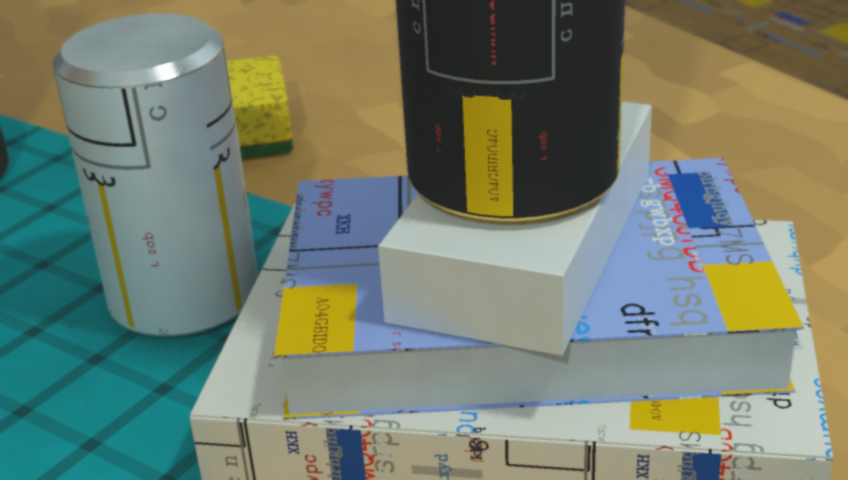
The real width of the can @ (159, 171) is roughly 2.5 inches.
Measured end to end, the can @ (159, 171) is approximately 5.2 inches.
The distance of the can @ (159, 171) from the book @ (628, 343) is about 7.5 inches.
The depth of the book @ (628, 343) is 16.1 inches.
